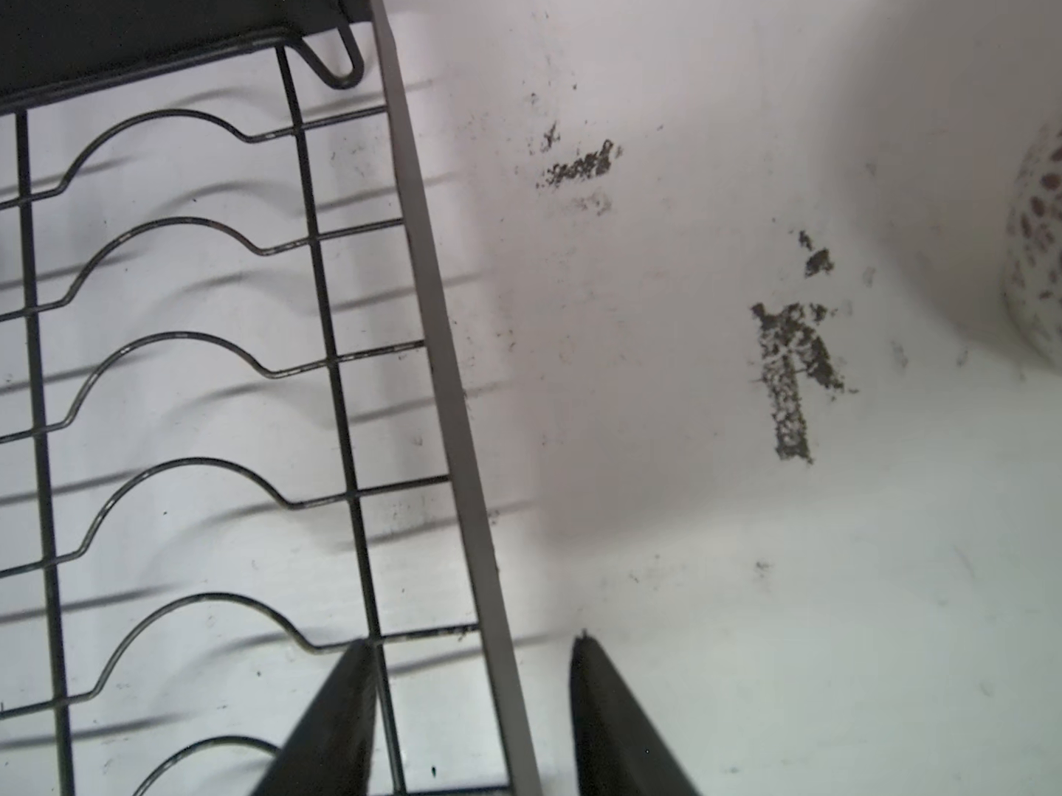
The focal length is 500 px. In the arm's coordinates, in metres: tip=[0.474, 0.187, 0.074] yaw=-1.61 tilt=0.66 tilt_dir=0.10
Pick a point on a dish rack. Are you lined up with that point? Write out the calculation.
Dish rack: at (12, 667)
Where the gripper would land if lowered vertically: (488, 593)
Gap right in the image: about -0.145 m
Gap up in the image: about -0.021 m
Image right, in the arm's axes = (cos(yaw), sin(yaw)) = (cos(-1.61), sin(-1.61)) = (-0.039, -0.999)
Image up, in the arm's axes = (-sin(yaw), cos(yaw)) = (0.999, -0.039)
Move = gap right * image right + gap up * image up = -0.145 * (-0.039, -0.999) + (-0.021) * (0.999, -0.039) = (-0.015, 0.146) m
Goal = tip + move = (0.474, 0.187) + (-0.015, 0.146) = (0.459, 0.333) m
Length of the move = sqrt((-0.015)^2 + 0.146^2) = 0.147 m
Lined up (within 0.02 m)? 0.147 >= 0.02, so no
